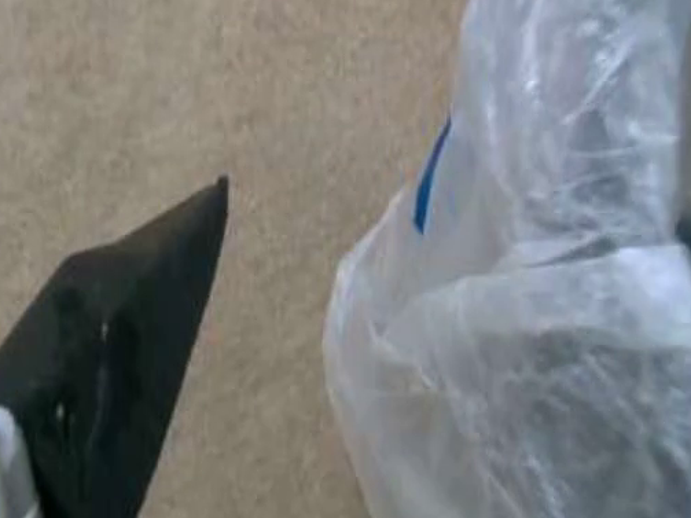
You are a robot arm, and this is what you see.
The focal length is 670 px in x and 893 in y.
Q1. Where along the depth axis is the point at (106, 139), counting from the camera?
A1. The depth is 39.2 cm.

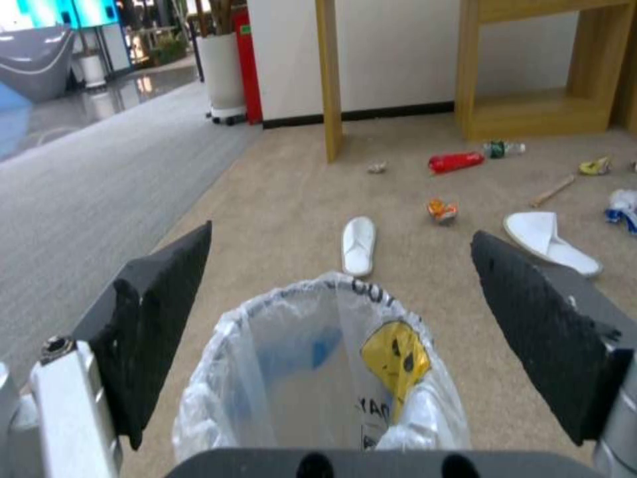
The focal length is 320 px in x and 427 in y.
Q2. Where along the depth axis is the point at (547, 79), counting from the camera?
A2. The depth is 178.2 cm.

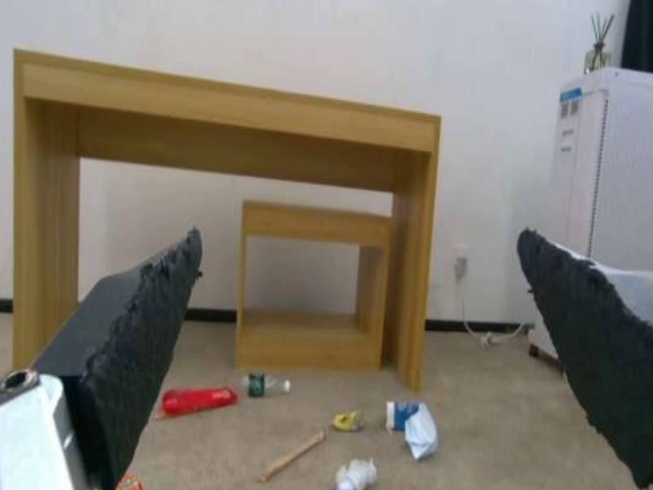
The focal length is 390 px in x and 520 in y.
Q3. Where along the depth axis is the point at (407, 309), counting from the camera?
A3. The depth is 150.8 cm.

